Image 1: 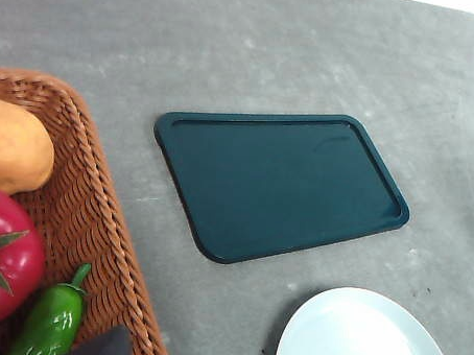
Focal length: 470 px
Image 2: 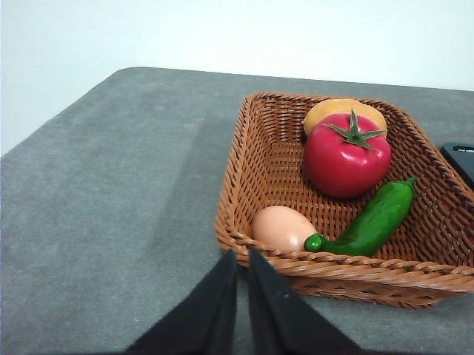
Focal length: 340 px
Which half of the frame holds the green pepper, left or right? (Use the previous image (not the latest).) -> Left.
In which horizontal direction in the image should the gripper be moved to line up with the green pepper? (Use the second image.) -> Right.
